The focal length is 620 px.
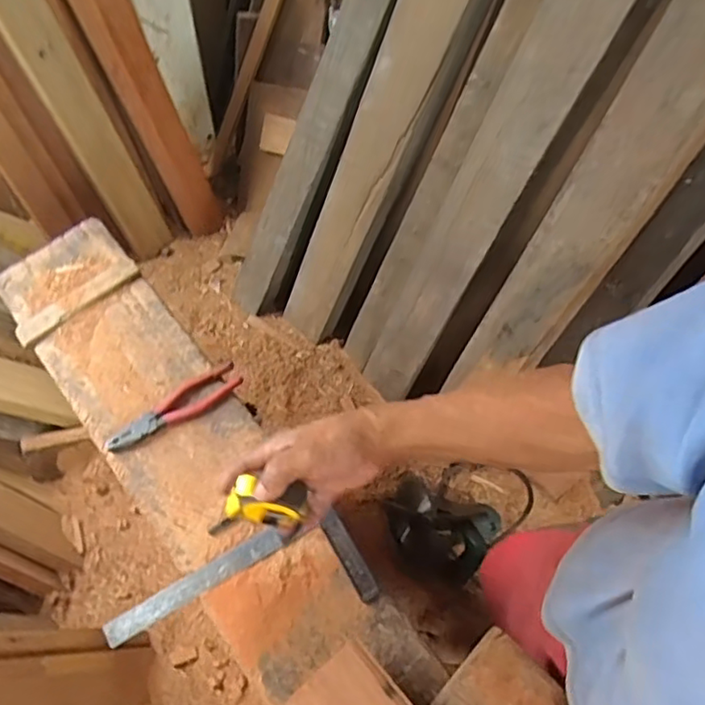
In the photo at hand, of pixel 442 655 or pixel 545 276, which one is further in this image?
pixel 442 655

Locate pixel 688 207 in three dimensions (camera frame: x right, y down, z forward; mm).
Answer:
(461, -200, 884)

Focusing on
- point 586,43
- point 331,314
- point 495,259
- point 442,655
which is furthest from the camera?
point 331,314

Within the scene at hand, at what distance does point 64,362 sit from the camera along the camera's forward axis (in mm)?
844

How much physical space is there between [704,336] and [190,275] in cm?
133.9

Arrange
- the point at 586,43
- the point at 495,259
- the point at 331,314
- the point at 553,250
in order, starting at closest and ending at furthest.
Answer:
the point at 586,43 → the point at 553,250 → the point at 495,259 → the point at 331,314

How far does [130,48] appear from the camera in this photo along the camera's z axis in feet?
3.988

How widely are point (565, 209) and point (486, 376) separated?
1.225 ft

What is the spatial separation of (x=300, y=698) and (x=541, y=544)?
1.122ft

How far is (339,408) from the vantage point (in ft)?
4.677

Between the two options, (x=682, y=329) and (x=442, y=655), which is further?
(x=442, y=655)

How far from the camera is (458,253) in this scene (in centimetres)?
109.6

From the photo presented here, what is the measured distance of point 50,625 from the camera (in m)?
1.046

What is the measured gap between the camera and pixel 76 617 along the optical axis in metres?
1.057

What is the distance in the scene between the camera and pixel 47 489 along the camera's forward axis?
119.5 cm

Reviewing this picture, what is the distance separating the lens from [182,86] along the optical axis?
62.62 inches

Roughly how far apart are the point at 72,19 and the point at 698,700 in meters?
1.333

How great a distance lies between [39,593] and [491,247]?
0.987 m

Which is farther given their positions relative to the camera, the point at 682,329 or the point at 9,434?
the point at 9,434

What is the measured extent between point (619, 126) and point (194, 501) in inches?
28.14

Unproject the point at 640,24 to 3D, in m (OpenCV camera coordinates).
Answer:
(0.374, -0.429, 0.837)

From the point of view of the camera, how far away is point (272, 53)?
4.970 ft

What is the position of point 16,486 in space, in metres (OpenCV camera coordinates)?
(-0.647, 0.257, 1.145)
